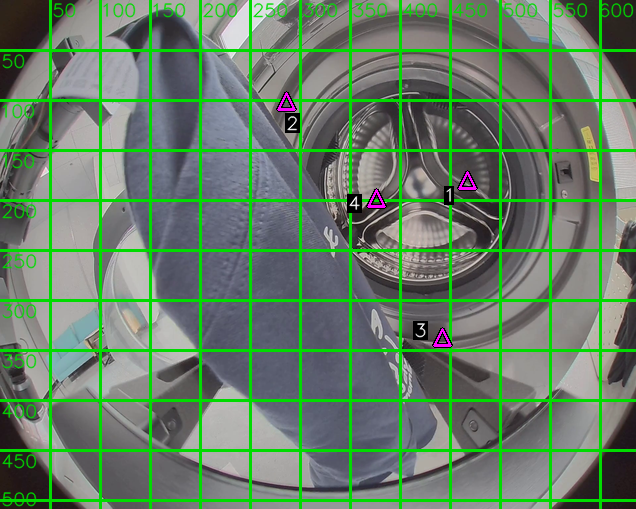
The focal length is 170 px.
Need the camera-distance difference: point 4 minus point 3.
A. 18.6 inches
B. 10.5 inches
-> B.
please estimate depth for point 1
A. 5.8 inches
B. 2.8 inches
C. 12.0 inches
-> C.
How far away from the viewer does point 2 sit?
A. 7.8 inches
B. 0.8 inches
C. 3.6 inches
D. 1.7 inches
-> A.
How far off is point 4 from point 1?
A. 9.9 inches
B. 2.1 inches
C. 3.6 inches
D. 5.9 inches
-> A.
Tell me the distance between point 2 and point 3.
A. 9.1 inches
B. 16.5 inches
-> B.
